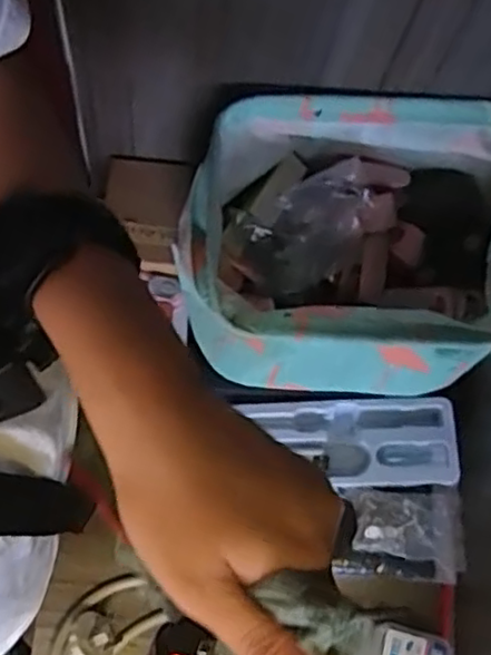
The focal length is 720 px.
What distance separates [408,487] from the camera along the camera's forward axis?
1.712ft

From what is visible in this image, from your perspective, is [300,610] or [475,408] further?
[475,408]

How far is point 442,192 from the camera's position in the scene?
0.55m

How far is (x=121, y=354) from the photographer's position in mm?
253

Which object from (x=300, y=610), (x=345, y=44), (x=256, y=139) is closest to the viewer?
(x=300, y=610)

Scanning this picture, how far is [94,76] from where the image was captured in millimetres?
484

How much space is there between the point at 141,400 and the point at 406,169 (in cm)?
35.6

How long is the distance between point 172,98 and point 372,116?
13.4 cm

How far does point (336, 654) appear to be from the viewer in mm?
217

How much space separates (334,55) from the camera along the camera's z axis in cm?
46.6

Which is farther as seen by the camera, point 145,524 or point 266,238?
point 266,238

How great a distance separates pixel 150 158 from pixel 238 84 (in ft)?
0.32

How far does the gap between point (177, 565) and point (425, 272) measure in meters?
0.36

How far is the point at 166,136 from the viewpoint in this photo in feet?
1.77

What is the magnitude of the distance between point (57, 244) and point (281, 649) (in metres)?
0.17

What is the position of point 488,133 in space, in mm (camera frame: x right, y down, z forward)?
(157, -125, 506)

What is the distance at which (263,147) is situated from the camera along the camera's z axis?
1.673 feet

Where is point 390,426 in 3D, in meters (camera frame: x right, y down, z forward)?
(0.104, 0.073, 0.526)

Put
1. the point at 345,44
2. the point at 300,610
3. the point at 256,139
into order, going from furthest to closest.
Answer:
the point at 256,139 > the point at 345,44 > the point at 300,610

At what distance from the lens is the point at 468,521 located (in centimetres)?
51.2

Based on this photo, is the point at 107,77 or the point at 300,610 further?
the point at 107,77

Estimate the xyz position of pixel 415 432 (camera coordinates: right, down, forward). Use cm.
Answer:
(12.1, 7.7, 52.3)

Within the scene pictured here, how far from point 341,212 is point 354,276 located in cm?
5.3
